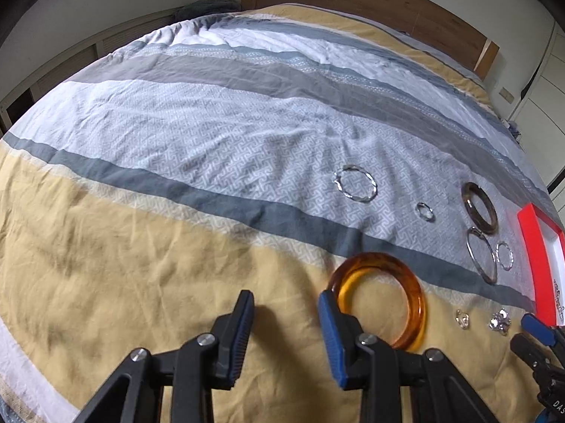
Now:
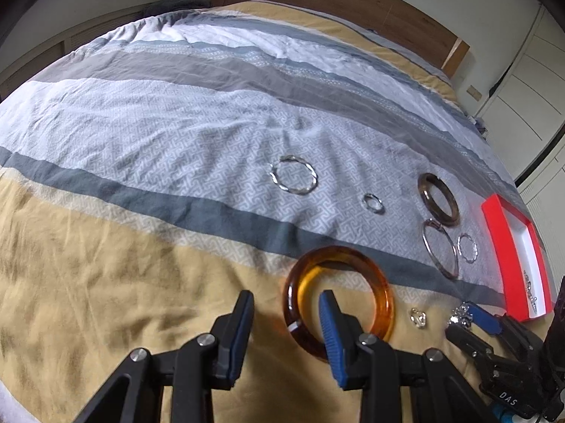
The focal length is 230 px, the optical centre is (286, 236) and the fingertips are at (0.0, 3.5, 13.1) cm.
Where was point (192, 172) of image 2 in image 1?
[264, 177]
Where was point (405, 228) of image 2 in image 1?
[452, 236]
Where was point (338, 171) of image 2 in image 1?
[394, 180]
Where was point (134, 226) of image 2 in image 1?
[209, 226]
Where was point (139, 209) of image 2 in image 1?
[211, 210]
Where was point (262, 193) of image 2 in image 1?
[330, 199]
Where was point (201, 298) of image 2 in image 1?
[277, 295]
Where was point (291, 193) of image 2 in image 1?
[355, 201]
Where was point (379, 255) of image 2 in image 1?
[429, 260]
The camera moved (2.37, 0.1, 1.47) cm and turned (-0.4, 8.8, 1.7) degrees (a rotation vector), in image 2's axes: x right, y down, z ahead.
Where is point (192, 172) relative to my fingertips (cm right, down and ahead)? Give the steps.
Match in image 1: (264, 177)
Lens distortion: too large to triangulate
Estimated depth: about 16.0 cm
Right of the camera: about -7.2 cm
Down from the camera: about -4.9 cm
From the fingertips = (right, down, depth) - fingertips = (-7.2, -4.9, 16.0) - (0.0, 3.5, 13.1) = (-7.2, -8.4, 2.9) cm
Between the fingers? no
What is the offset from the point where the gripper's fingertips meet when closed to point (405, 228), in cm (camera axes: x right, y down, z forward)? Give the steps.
Match in image 1: (452, 236)
Lens distortion: too large to triangulate
Estimated depth: about 19.2 cm
Right of the camera: about 10.9 cm
Down from the camera: about -0.7 cm
From the fingertips = (right, down, depth) - fingertips = (10.9, -0.7, 19.2) - (0.0, 3.5, 13.1) = (10.9, -4.2, 6.1) cm
Between the fingers? no
